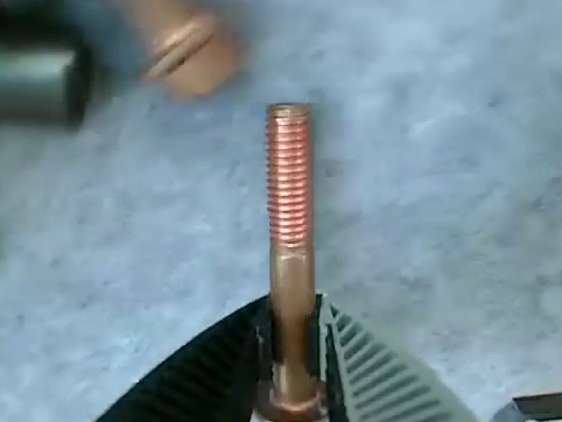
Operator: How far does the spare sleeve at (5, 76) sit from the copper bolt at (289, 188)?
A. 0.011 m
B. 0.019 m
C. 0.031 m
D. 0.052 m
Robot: D. 0.052 m
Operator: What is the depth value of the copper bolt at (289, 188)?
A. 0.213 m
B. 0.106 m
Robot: B. 0.106 m
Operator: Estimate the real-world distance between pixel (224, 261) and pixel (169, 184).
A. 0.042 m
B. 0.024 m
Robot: B. 0.024 m
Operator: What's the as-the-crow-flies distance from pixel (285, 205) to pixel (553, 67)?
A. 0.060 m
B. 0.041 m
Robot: A. 0.060 m
